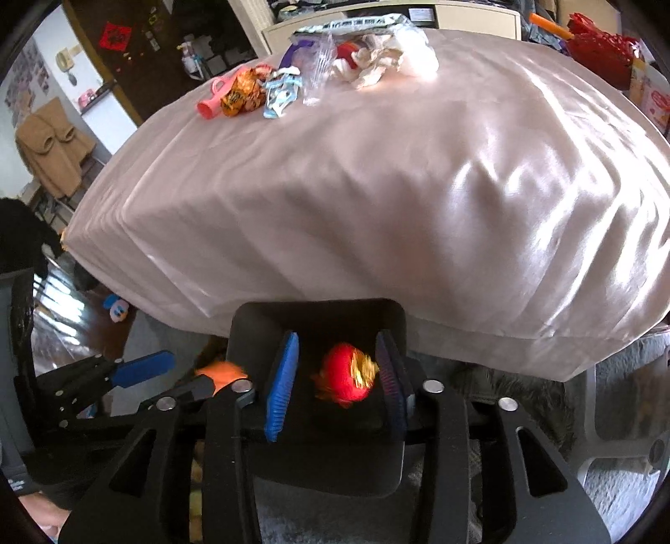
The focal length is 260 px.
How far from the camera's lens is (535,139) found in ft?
0.319

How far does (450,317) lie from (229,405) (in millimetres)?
201

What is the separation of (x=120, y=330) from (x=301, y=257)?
34.27 inches

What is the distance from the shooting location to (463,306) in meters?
0.186

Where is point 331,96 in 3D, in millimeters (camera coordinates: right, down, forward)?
(-3, -146, 174)

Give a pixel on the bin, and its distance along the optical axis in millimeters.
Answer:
(318,310), 261 millimeters

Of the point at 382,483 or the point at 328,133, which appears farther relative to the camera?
the point at 382,483

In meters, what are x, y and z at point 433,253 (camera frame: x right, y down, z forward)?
(0.059, -0.013, 0.145)

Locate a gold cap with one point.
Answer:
(348, 373)

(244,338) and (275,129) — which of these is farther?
(244,338)

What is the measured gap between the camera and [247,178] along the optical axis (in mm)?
140

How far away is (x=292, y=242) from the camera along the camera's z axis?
6.89 inches

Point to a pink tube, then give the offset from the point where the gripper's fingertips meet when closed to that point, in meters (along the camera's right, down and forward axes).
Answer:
[212, 103], offset (-0.147, -0.242, 0.102)

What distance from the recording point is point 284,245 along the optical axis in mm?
178

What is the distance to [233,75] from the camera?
243mm

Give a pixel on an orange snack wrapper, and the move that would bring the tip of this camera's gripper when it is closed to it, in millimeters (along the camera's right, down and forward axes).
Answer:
[245,94], offset (-85, -206, 59)

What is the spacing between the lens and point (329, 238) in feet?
0.535

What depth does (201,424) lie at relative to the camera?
0.062 meters

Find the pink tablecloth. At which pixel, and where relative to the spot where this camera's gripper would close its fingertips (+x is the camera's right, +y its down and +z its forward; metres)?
[377, 168], offset (0.019, -0.088, -0.014)

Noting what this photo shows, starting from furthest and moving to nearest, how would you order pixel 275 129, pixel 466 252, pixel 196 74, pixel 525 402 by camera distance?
pixel 196 74 → pixel 525 402 → pixel 275 129 → pixel 466 252

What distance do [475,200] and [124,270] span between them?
1.403 feet
